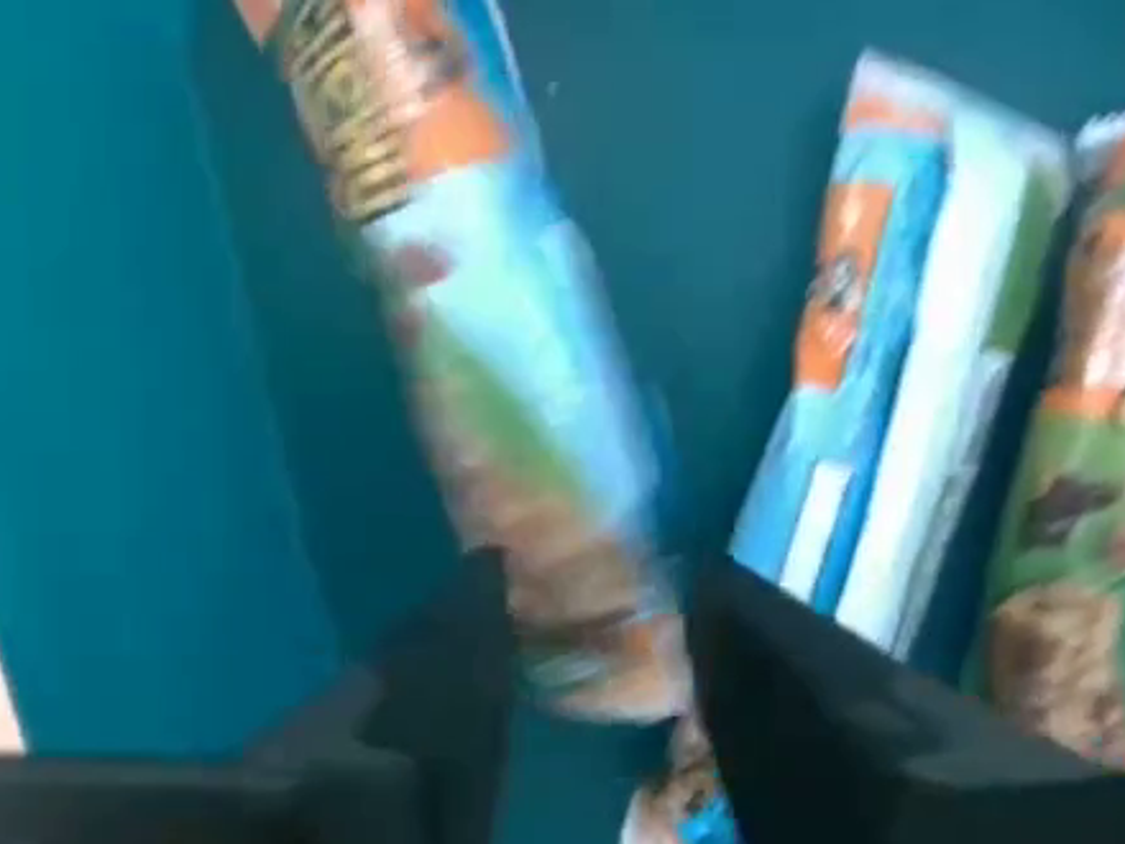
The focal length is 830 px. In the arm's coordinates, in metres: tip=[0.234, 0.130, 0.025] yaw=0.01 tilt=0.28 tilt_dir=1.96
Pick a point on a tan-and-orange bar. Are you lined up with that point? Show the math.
Tan-and-orange bar: pixel (591, 638)
Where the gripper would land: (608, 585)
Error right in the image ≈ -0.002 m
Error up in the image ≈ -0.008 m
Image right, in the arm's axes = (cos(yaw), sin(yaw)) = (cos(0.01), sin(0.01)) = (1.000, 0.010)
Image up, in the arm's axes = (-sin(yaw), cos(yaw)) = (-0.010, 1.000)
Move = error right · image right + error up · image up = -0.002 · (1.000, 0.010) + (-0.008) · (-0.010, 1.000) = (-0.002, -0.008) m
New position = tip + move = (0.234, 0.130) + (-0.002, -0.008) = (0.232, 0.122) m
Length of the move = √((-0.002)² + (-0.008)²) = 0.008 m
Lined up (within 0.02 m)? 0.008 < 0.02, so yes
